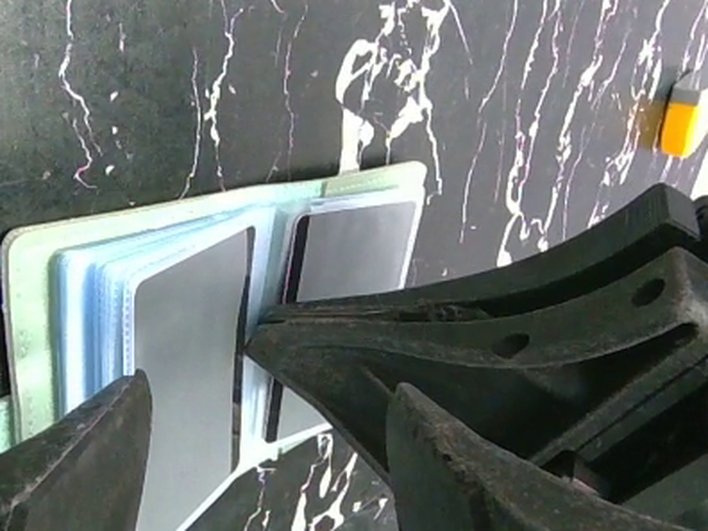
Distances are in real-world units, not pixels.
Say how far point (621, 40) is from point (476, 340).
about 28.4 cm
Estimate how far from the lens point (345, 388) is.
about 20.3 cm
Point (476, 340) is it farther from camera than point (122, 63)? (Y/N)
Y
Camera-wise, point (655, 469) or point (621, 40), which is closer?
point (655, 469)
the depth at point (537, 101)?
about 33.7 cm
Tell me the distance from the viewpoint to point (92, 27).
about 14.5 cm
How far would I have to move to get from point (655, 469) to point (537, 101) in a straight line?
about 21.1 cm
